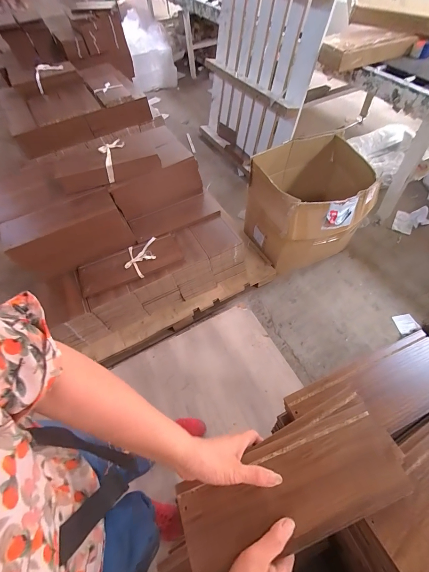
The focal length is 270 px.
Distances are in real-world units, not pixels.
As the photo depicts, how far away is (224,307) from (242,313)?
23.2 cm

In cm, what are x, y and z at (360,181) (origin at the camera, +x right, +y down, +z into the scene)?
(95.5, -68.2, 171.7)

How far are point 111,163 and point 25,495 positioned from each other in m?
1.566

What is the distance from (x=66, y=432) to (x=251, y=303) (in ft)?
4.220

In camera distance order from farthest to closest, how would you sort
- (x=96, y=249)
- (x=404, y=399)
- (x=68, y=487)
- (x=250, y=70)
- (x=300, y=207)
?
(x=250, y=70) → (x=96, y=249) → (x=300, y=207) → (x=404, y=399) → (x=68, y=487)

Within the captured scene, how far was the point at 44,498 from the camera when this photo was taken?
9.45 inches

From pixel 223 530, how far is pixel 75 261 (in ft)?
4.417

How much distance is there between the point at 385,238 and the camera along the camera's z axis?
189.5cm

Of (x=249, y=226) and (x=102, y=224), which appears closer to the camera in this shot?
(x=102, y=224)

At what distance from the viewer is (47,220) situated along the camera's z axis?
130.2cm

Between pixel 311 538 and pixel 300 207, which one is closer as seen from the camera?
pixel 311 538

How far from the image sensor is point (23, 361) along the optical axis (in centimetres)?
25.7

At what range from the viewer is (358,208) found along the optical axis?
1352mm

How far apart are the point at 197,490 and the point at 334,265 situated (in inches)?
63.69

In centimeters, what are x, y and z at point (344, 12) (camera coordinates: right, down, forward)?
(84.9, -177.1, 170.3)

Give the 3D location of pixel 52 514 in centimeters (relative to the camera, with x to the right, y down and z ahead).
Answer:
(-14.0, 20.0, 24.7)

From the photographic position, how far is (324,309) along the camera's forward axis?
5.140 ft

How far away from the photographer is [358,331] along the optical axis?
4.883 feet

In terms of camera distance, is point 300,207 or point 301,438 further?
point 300,207

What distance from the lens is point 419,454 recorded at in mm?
389

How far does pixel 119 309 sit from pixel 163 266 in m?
0.305

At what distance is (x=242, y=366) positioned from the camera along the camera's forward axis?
4.328ft

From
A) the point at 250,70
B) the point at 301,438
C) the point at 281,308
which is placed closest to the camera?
the point at 301,438
